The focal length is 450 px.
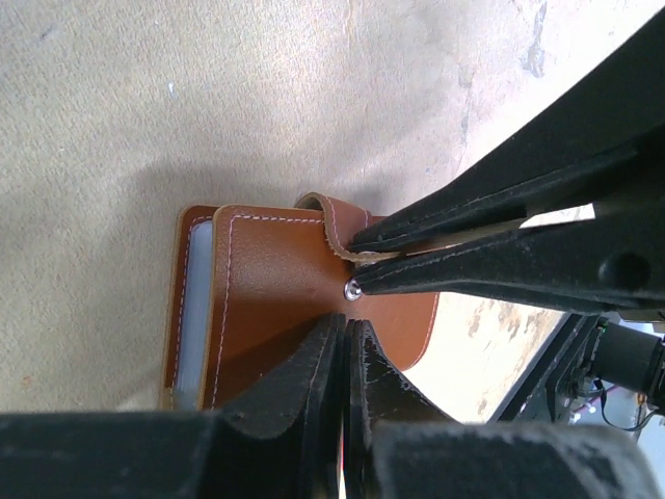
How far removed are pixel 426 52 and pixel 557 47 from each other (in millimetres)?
143

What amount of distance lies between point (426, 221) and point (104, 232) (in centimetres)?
8.6

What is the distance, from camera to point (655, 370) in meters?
0.392

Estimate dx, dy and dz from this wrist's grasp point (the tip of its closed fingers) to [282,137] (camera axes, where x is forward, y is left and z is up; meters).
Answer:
(0.006, 0.021, 0.064)

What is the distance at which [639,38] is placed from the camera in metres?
0.074

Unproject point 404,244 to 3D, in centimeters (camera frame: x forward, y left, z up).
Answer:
(12.8, -2.1, 0.1)

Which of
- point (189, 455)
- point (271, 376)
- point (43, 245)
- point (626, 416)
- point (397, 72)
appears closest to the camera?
point (189, 455)

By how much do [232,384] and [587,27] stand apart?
33.8cm

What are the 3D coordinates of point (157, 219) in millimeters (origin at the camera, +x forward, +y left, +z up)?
(132, 50, 8)

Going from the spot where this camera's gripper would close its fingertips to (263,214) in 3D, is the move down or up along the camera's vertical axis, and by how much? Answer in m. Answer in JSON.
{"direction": "up", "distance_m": 0.035}

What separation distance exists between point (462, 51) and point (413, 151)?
5.8 centimetres

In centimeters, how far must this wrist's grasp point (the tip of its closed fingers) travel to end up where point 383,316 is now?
2.3

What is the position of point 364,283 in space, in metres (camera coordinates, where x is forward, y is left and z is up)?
(0.137, -0.010, -0.010)

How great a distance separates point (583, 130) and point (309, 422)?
0.247 ft

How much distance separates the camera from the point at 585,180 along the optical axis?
0.291 feet

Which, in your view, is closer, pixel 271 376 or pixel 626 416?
pixel 271 376

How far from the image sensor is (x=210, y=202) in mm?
142

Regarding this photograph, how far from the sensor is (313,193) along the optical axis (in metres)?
0.151

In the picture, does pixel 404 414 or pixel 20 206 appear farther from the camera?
pixel 20 206

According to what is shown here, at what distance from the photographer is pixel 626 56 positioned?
7.7cm

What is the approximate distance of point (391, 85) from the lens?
0.603 ft

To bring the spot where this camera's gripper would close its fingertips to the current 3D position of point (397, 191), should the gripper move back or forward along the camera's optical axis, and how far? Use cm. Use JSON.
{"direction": "forward", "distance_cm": 5.4}

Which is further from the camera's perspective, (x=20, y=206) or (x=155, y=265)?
(x=155, y=265)

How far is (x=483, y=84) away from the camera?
0.754 ft

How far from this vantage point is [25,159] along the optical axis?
109 mm

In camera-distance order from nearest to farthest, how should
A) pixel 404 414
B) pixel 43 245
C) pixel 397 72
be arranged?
pixel 404 414
pixel 43 245
pixel 397 72

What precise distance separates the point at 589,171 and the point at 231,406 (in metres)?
0.082
